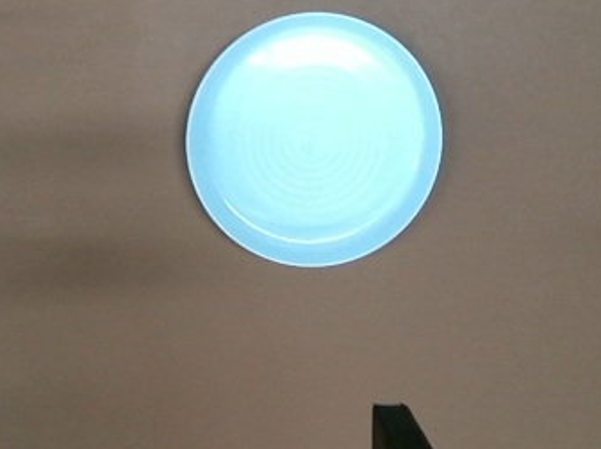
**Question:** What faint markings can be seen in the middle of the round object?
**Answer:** Rings

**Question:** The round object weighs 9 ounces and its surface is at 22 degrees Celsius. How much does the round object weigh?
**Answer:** 9 ounces

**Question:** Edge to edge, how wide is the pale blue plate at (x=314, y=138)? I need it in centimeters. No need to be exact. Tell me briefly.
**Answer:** Looks like 19 cm.

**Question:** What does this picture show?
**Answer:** It shows a shiny, pale blue round plate on a plain brown surface, with a dark piece of what is probably the gripper at the bottom edge.

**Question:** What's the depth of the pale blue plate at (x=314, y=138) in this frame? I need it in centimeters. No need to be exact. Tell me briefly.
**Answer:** Looks like 51 cm.

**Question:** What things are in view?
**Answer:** A pale blue plate on a brown surface, and a dark gripper part at the bottom edge.

